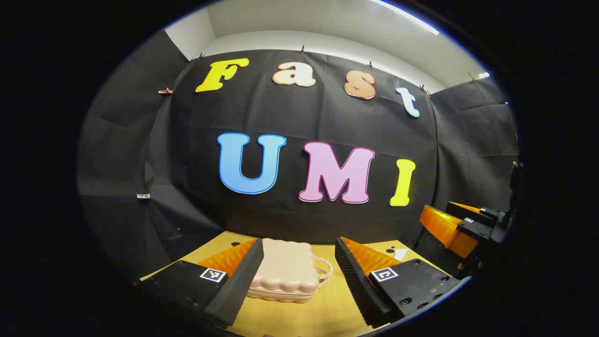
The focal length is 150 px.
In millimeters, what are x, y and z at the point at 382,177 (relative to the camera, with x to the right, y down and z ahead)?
(427, 27, 687)

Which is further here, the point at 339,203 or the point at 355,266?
the point at 339,203

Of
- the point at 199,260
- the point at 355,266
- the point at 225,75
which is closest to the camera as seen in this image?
the point at 355,266

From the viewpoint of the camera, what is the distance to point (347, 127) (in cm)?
68.4

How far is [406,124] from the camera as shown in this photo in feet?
2.29

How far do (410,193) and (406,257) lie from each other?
42.3cm

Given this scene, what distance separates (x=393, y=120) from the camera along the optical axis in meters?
0.70

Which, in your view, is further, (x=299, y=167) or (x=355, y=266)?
(x=299, y=167)

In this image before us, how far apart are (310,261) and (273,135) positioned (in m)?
0.60

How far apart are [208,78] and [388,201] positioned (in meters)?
1.34

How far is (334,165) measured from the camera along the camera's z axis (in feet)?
2.22

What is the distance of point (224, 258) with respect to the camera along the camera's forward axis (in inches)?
3.46

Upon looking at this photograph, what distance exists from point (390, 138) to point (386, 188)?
0.31m

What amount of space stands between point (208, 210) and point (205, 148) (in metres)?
0.38

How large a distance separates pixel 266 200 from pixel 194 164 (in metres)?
0.45

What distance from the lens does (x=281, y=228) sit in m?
0.72

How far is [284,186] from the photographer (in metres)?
0.68

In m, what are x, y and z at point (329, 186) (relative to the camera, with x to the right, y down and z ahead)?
(0.139, 0.071, 0.677)

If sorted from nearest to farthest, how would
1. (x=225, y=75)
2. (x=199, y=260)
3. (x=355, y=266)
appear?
(x=355, y=266) < (x=199, y=260) < (x=225, y=75)

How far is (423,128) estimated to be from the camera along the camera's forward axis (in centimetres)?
70.4

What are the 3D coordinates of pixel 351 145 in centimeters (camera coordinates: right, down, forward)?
(25.5, -14.9, 68.2)

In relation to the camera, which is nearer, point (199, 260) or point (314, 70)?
point (199, 260)

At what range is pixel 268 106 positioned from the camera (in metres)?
0.67
